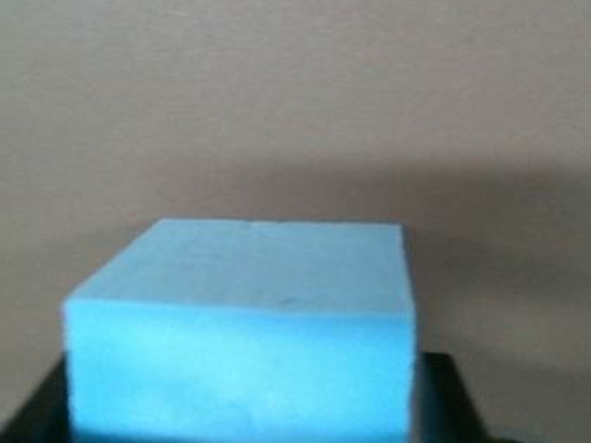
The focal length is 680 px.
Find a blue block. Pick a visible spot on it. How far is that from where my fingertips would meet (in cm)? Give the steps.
Where the fingertips would meet: pixel (265, 377), depth ≈ 16.4 cm
Blue block: pixel (241, 351), depth ≈ 12.2 cm
Forward = object depth - fingertip depth = 12.2 - 16.4 = -4.2 cm
Right of the fingertips ≈ -0.2 cm
Down from the fingertips ≈ -2.0 cm
Straight-line distance = √(forward² + right² + down²) = √((-4.2)² + (-0.2)² + (-2.0)²) = 4.7 cm
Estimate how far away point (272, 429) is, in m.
0.12
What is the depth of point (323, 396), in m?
0.12
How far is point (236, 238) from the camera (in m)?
0.16
